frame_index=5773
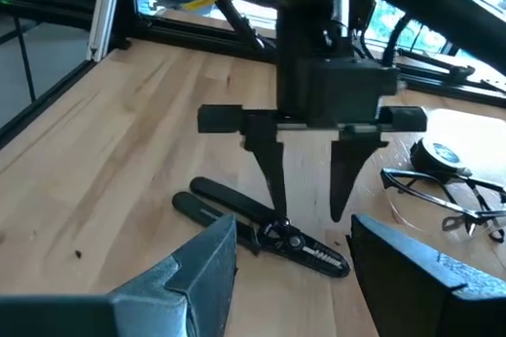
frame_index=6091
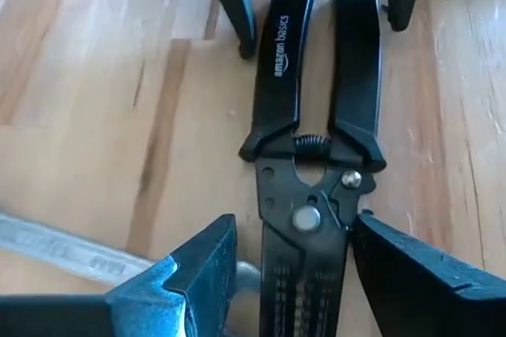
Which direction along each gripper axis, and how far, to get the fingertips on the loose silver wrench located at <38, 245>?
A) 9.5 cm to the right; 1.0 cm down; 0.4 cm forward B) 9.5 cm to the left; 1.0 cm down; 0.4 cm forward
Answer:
B
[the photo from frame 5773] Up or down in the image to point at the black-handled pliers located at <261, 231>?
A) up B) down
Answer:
B
